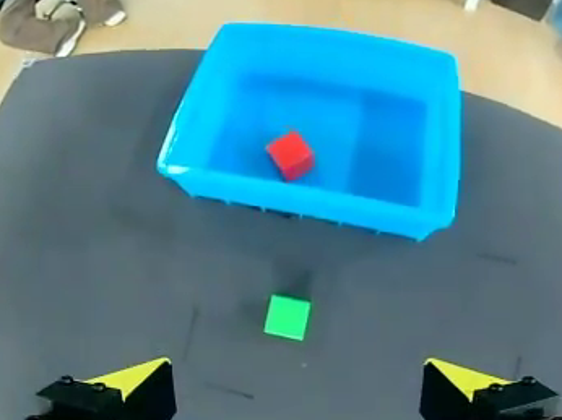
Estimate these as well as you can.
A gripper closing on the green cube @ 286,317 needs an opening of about 3 centimeters.
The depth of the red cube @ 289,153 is 28 centimeters.
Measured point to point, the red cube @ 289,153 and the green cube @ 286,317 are 13 centimeters apart.
